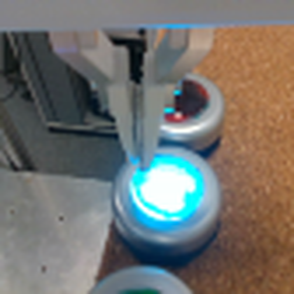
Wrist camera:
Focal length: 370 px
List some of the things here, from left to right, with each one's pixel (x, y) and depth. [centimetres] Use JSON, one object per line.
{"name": "metal plate", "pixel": [54, 229], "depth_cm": 72.0}
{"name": "round silver button light", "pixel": [169, 208], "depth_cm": 20.8}
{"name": "round silver button light", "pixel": [187, 124], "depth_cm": 25.0}

